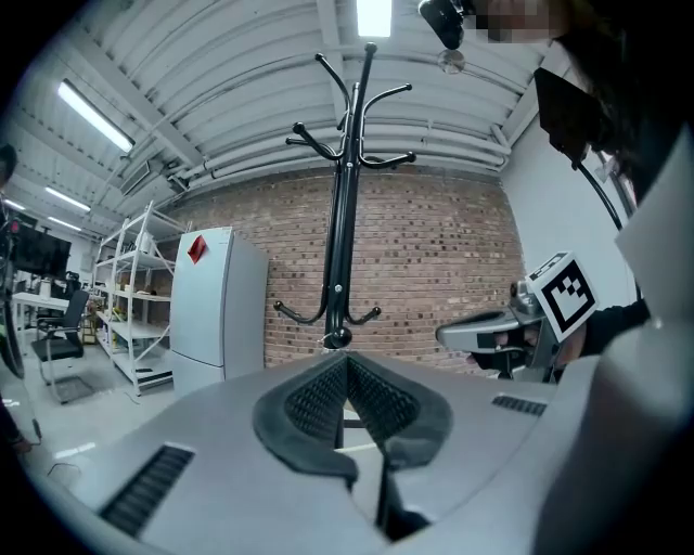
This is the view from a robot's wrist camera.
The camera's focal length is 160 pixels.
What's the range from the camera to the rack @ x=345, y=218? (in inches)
11.6in
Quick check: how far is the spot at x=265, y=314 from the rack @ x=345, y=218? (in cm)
140.2cm
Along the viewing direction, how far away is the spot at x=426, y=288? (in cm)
135.4cm
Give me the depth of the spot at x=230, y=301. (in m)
0.883m
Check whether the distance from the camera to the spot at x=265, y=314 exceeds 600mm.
yes
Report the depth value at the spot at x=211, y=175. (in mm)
1488mm
